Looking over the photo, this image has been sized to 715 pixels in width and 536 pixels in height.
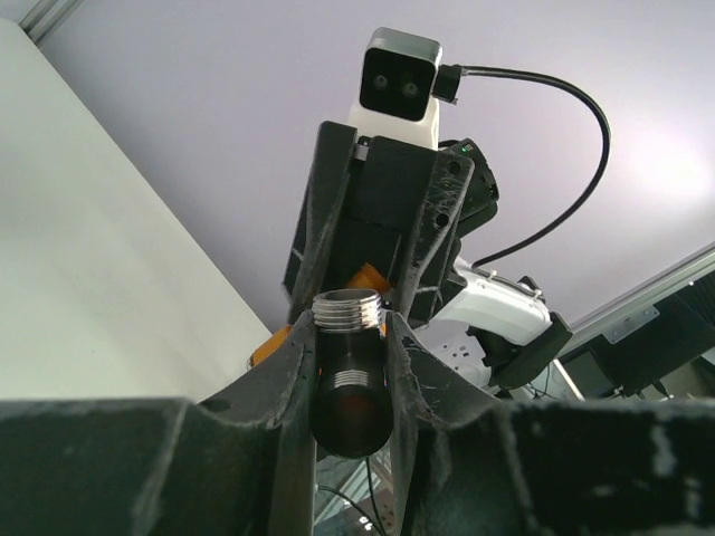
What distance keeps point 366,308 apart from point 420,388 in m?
0.044

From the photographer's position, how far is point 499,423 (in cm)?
4.0

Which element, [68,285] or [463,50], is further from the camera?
[463,50]

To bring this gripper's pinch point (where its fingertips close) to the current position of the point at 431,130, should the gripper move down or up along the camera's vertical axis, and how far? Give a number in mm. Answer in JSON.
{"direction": "up", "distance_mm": 104}

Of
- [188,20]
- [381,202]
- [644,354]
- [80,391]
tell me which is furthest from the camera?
[644,354]

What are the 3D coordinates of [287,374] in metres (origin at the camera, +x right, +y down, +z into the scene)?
(-0.015, 0.022, 0.092)

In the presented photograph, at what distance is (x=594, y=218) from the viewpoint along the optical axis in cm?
78.1

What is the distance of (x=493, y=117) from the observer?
0.753 metres

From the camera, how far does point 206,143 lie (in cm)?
80.4

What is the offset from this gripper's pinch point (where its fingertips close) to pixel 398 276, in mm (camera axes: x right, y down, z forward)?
(25, -14, 112)

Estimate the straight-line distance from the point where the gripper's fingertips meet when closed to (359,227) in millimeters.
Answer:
117

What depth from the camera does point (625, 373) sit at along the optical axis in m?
0.876

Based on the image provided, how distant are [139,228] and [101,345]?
0.243 m

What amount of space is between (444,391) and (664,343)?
978mm

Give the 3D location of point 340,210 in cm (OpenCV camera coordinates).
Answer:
(-1.2, -3.5, 25.8)

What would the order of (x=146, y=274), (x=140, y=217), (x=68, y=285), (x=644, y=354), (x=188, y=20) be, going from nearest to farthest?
(x=68, y=285), (x=146, y=274), (x=140, y=217), (x=188, y=20), (x=644, y=354)

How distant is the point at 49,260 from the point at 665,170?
0.937m

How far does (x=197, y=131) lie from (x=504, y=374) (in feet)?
2.196

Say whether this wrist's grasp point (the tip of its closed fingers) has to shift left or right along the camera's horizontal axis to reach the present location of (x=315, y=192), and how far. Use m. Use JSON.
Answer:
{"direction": "left", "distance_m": 0.022}

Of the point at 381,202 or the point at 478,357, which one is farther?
the point at 478,357

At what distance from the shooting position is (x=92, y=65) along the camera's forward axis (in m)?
0.783

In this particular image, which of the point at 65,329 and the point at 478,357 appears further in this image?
the point at 478,357

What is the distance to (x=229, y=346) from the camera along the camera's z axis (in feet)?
2.265

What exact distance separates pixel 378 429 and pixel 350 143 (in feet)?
0.574

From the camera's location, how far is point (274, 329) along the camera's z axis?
2.911ft

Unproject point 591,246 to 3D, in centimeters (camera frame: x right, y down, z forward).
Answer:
(42.5, -4.2, 79.5)

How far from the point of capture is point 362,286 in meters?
0.255
